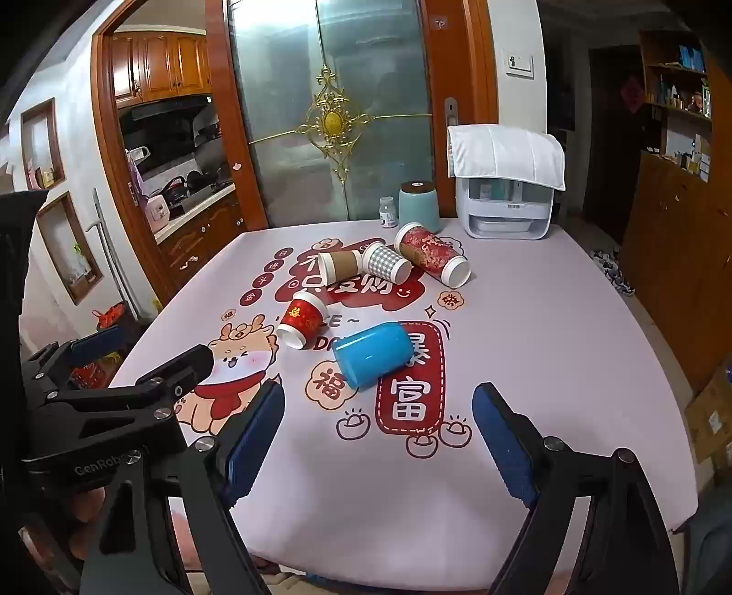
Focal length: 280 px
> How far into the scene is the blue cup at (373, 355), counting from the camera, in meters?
Depth: 0.379 m.
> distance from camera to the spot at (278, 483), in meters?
It's 0.292 m away.
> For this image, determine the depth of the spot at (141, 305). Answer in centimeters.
About 129.5 cm from the camera.
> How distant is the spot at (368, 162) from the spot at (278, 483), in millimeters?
873 mm
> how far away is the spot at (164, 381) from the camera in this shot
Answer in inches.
Approximately 3.8 in.
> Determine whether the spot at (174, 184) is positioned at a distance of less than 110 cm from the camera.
no
